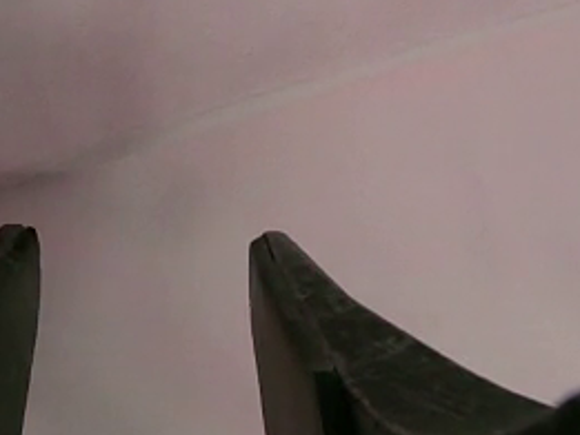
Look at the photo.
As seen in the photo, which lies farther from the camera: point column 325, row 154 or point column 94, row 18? It's point column 325, row 154.
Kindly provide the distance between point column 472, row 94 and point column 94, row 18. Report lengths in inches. Close to 3.9 inches.
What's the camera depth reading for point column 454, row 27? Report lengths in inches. 8.1 inches or so.
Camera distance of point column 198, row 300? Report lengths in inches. The depth is 7.7 inches.
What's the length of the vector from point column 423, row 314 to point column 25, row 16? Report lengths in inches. roughly 5.2 inches
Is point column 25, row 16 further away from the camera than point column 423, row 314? No.
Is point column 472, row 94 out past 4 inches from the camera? Yes.
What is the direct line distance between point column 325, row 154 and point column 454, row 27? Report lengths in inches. 1.7 inches or so.
